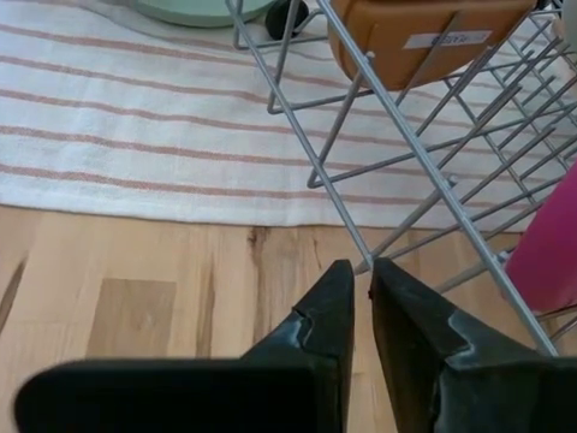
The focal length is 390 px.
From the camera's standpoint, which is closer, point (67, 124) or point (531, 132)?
point (67, 124)

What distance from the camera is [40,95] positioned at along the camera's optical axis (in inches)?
12.18

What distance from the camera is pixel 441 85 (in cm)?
41.3

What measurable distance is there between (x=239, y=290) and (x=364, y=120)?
0.20 metres

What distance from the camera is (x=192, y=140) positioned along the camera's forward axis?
0.32 m

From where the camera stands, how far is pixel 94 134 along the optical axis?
11.99 inches

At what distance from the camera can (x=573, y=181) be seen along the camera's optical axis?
0.507 ft

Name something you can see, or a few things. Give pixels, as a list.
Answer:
- rack (368, 256)

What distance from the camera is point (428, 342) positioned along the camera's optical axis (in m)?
0.06

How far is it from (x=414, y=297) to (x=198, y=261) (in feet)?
0.72

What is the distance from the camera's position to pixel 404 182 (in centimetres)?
34.4

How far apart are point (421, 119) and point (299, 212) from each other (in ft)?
0.56

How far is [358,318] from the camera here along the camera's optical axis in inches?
11.11

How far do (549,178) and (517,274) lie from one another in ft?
0.86

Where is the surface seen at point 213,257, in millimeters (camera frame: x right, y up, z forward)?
(-52, -29, 281)

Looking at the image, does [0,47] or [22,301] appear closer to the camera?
[22,301]

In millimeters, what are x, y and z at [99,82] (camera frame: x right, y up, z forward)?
(-151, 108, 326)

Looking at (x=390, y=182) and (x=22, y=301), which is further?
(x=390, y=182)
